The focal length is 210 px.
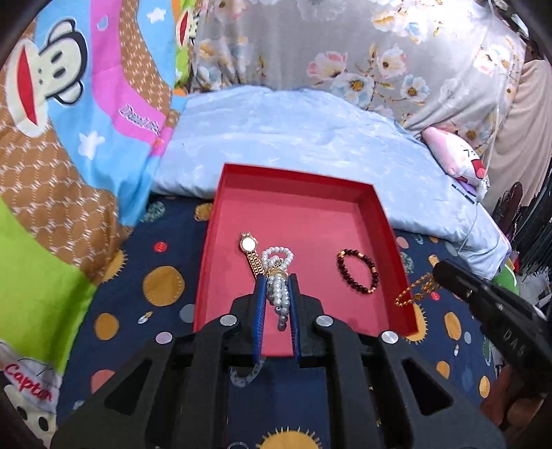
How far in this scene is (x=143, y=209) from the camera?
30.0cm

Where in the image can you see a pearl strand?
(280, 294)

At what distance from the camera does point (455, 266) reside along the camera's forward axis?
112 mm

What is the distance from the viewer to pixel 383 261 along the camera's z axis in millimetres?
273

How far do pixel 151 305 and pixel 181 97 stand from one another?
0.639 m

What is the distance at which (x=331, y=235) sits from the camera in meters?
0.304

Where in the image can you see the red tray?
(373, 204)

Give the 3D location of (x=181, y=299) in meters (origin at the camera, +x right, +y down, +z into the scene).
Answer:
(-0.110, 0.087, 0.217)

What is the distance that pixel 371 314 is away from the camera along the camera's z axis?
238 mm

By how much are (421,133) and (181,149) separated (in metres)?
1.167

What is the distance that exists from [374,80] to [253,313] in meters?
1.123

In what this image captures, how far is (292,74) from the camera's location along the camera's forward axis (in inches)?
32.65

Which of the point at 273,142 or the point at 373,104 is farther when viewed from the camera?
the point at 373,104

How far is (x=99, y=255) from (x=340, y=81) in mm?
1102

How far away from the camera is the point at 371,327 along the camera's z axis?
227 millimetres

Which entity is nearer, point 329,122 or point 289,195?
point 289,195

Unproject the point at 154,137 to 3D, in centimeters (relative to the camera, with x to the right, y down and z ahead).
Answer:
(-24.2, -17.3, 34.7)

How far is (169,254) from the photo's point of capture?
0.258 meters

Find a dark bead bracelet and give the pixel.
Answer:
[357,271]

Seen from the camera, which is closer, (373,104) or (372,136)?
(372,136)

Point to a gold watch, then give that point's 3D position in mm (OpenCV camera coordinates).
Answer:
(251, 254), at (-31, 36, 258)
